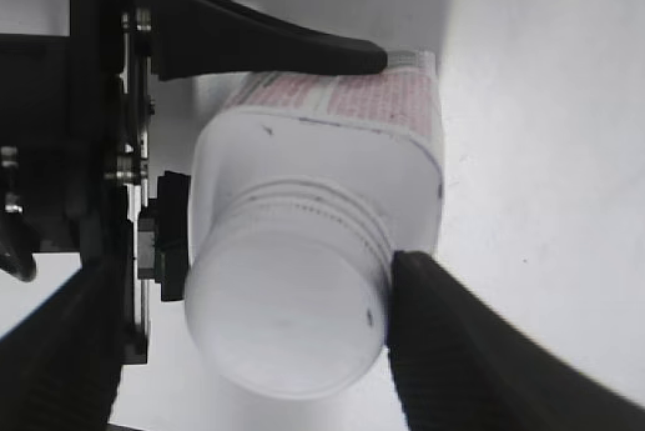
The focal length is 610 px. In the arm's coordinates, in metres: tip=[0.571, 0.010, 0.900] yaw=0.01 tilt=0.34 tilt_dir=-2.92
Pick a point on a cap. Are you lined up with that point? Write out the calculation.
Cap: pixel (260, 332)
Spot straight below the gripper: (256, 300)
Gap right in the image ≈ 0.002 m
Gap up in the image ≈ -0.003 m
Image right, in the arm's axes = (cos(yaw), sin(yaw)) = (cos(0.01), sin(0.01)) = (1.000, 0.010)
Image up, in the arm's axes = (-sin(yaw), cos(yaw)) = (-0.010, 1.000)
Move = gap right × image right + gap up × image up = 0.002 × (1.000, 0.010) + (-0.003) × (-0.010, 1.000) = (0.002, -0.003) m
Goal = tip + move = (0.571, 0.010) + (0.002, -0.003) = (0.573, 0.007) m
Length of the move = √(0.002² + (-0.003)²) = 0.004 m
Lined up (within 0.02 m)? 0.004 < 0.02, so yes
